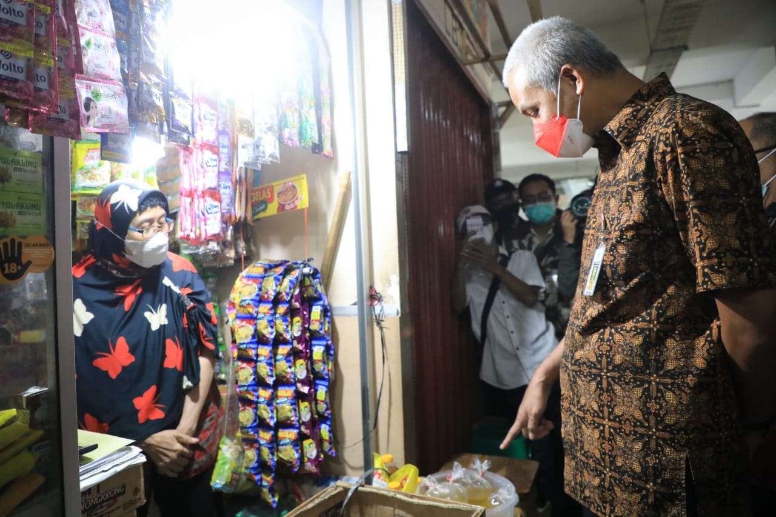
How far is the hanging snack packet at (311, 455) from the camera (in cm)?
210.9
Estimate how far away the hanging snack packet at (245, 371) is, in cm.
210.4
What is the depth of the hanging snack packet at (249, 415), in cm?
210.7
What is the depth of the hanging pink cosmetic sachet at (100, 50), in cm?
120.3
